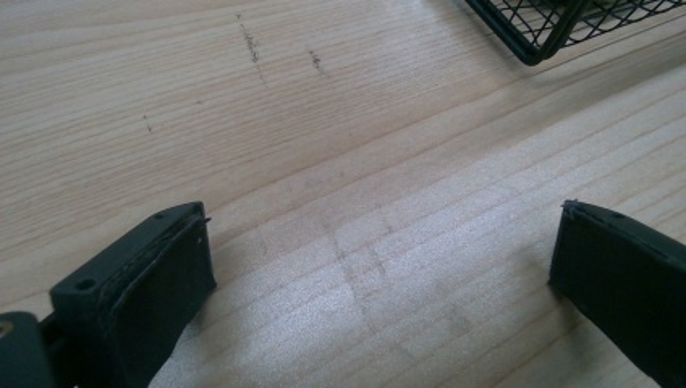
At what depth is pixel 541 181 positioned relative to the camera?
109mm

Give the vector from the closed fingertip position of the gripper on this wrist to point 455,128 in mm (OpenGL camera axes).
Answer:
(28, 30, -5)

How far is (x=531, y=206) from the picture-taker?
105mm

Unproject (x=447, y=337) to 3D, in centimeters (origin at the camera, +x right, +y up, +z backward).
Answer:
(2.6, -3.6, -8.9)

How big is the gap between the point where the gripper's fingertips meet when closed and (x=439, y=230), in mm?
22

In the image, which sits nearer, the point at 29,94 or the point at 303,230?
the point at 303,230

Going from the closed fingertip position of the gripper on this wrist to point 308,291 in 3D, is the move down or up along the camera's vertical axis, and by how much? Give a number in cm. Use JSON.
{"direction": "down", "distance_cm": 1.9}

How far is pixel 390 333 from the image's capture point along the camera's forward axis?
9.0cm

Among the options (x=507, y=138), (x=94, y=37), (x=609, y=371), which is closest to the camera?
(x=609, y=371)

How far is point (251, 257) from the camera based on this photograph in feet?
0.33

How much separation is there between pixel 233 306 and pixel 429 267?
2.12 inches

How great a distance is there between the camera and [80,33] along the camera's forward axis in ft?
0.46

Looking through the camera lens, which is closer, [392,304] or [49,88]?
[392,304]

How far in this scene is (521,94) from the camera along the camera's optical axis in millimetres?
125

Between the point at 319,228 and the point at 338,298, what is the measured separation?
2.1 centimetres

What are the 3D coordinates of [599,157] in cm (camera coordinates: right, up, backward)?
(8.3, 1.2, -11.3)

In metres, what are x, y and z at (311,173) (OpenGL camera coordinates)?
(-0.010, 0.007, -0.111)

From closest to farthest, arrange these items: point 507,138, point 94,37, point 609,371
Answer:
point 609,371 → point 507,138 → point 94,37

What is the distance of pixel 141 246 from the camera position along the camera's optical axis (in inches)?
2.47

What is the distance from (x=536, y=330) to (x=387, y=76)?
9.4 cm

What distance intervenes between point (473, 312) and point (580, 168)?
6.0 centimetres

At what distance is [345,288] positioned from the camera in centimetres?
9.5

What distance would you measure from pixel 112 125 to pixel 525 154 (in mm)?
139

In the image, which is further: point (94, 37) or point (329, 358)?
point (94, 37)

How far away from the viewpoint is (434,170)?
0.11 m

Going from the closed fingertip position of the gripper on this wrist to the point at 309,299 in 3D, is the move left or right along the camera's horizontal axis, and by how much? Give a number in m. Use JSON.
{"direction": "left", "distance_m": 0.018}
